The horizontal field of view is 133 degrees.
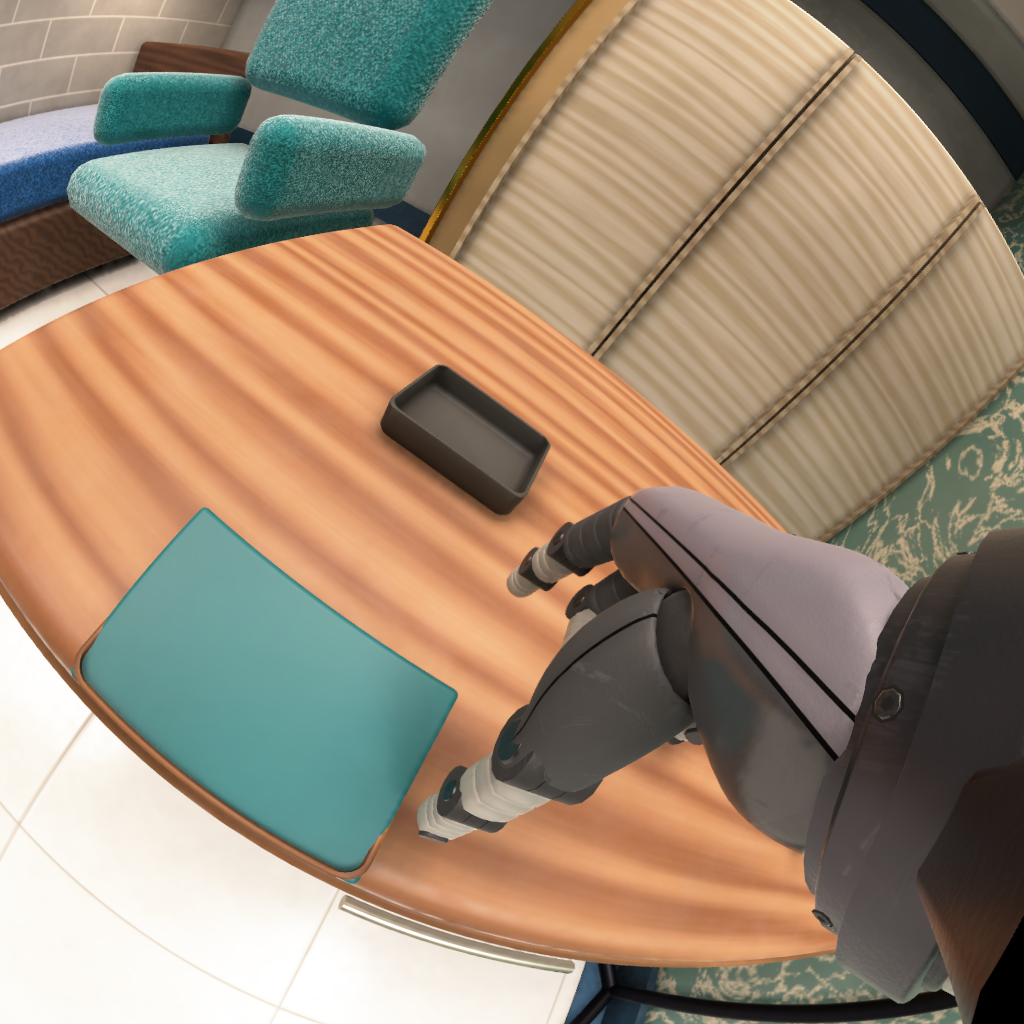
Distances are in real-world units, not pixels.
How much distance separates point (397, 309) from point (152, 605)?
1.315ft

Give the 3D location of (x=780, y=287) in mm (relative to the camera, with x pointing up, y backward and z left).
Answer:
(554, -848, -662)

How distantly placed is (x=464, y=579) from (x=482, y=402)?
0.543ft

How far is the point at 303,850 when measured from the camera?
0.352ft

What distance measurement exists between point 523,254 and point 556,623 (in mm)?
1036

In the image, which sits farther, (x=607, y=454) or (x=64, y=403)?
(x=607, y=454)

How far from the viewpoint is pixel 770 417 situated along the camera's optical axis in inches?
40.65

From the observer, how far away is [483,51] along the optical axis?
3.755 ft

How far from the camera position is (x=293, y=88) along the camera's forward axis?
68.6 centimetres

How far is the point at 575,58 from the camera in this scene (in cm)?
87.4

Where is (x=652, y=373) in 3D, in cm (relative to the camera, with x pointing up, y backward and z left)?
(37.3, -110.4, -37.8)

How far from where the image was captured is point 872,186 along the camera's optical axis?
1.933ft

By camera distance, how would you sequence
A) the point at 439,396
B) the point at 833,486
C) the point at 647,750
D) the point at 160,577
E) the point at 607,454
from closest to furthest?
the point at 647,750, the point at 160,577, the point at 439,396, the point at 607,454, the point at 833,486

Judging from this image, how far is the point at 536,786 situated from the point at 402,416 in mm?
259

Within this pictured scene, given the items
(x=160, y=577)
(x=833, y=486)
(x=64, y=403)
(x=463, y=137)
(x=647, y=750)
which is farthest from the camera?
(x=463, y=137)

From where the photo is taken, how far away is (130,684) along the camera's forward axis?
0.342ft

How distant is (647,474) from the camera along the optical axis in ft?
1.646

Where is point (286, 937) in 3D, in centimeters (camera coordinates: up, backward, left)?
(-80.5, -47.1, 42.7)

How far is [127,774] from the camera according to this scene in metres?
0.499

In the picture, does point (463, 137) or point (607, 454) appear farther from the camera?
point (463, 137)

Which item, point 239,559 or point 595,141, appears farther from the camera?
point 595,141

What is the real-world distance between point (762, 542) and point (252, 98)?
3117 millimetres

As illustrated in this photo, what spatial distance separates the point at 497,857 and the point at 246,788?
0.443 feet
